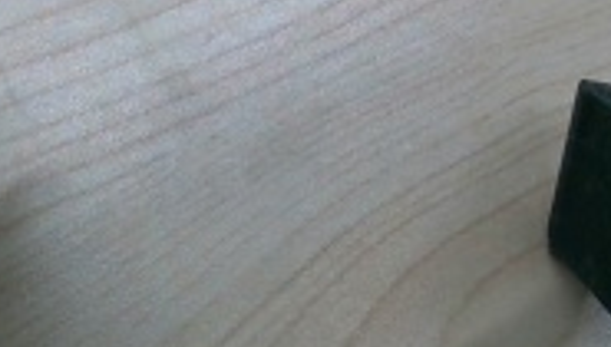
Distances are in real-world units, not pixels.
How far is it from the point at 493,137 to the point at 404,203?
0.02 m

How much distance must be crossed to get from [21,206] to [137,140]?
19 mm

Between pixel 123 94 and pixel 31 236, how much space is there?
0.082 ft

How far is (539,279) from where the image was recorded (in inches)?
4.06

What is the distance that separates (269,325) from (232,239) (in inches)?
0.50

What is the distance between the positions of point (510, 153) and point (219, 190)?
43 mm

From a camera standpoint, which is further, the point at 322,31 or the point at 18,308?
the point at 322,31

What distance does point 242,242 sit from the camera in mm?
99

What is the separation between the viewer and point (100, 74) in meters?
0.11

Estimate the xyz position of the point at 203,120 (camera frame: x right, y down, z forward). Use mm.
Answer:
(-15, -8, 105)

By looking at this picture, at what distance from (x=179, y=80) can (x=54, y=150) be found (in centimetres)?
2.1

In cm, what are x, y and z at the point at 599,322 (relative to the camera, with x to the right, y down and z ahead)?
(3.9, 2.0, 10.2)

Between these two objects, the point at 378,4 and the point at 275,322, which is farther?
the point at 378,4

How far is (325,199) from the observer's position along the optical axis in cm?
10.3

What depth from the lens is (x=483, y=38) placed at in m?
0.12

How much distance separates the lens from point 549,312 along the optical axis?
0.333 feet

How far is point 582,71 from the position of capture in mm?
117

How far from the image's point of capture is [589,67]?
117mm

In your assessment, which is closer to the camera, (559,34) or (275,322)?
(275,322)

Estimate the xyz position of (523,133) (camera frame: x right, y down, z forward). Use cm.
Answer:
(3.2, -0.6, 11.1)

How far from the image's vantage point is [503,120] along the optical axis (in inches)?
4.39
